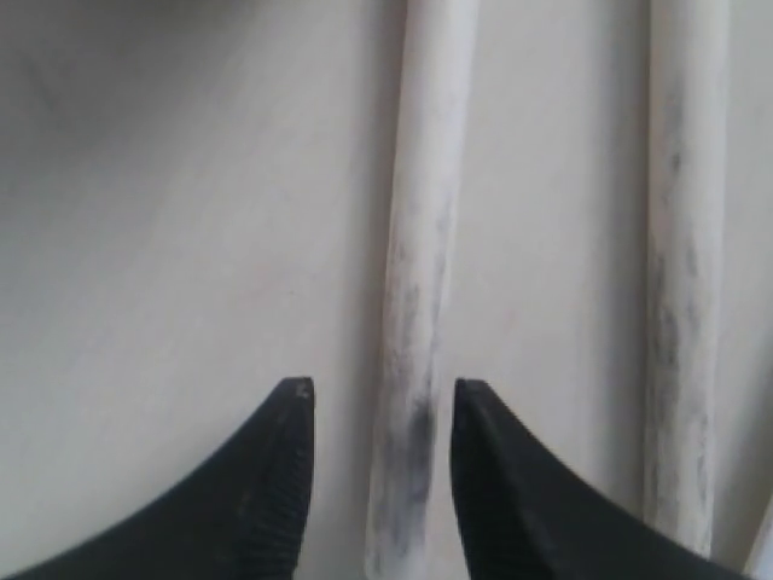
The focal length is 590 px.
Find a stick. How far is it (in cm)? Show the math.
Position in the image: (439, 47)
Endpoints: (387, 286), (446, 292)
Span in pixels = sqrt((446 - 387)**2 + (292 - 286)**2) = 59 px
Physical span ~ 1.4 cm
Distance = focal length * physical span / span in pixels = 590 * 1.4 / 59 = 14.0 cm
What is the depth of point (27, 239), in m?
0.13
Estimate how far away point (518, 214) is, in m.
0.14
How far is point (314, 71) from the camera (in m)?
0.13
